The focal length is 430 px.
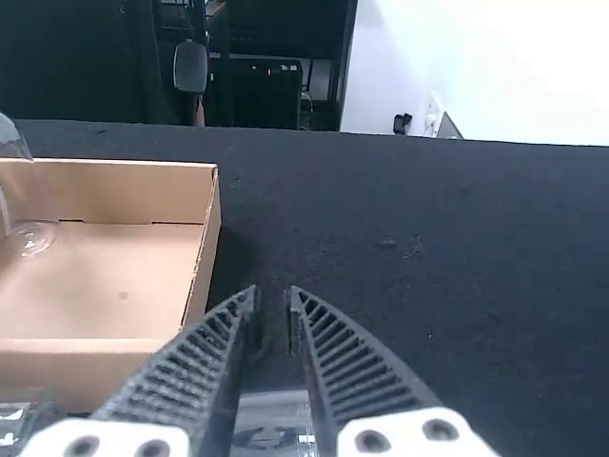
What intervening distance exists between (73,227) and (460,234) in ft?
0.96

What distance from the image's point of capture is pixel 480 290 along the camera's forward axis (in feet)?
0.93

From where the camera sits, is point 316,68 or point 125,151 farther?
point 316,68

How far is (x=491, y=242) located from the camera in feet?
1.03

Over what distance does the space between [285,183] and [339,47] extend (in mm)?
1390

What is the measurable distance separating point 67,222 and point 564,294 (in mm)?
357

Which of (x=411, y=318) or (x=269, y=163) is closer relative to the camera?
(x=411, y=318)

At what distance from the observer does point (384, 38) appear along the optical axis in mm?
1505

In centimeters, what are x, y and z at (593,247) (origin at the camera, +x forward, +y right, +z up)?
(30.9, 21.1, -1.5)

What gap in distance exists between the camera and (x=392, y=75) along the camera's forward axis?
59.04 inches

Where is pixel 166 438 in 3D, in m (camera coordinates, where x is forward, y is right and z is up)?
(0.074, -0.022, -0.036)

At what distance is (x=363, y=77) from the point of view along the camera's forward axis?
166.2 cm

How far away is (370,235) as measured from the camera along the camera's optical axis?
1.053 feet

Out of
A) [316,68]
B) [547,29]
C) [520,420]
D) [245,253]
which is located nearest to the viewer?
[520,420]

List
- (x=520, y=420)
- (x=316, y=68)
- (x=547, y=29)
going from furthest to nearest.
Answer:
(x=316, y=68)
(x=547, y=29)
(x=520, y=420)

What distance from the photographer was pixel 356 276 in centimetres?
29.1

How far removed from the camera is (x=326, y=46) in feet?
5.23

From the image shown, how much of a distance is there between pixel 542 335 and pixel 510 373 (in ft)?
0.12

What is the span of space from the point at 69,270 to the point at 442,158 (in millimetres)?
321

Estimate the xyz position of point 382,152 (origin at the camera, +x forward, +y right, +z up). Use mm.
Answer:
(404, 79, 68)

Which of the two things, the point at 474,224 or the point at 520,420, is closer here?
the point at 520,420

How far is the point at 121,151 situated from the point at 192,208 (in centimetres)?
12.5

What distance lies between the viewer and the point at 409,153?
1.324 ft
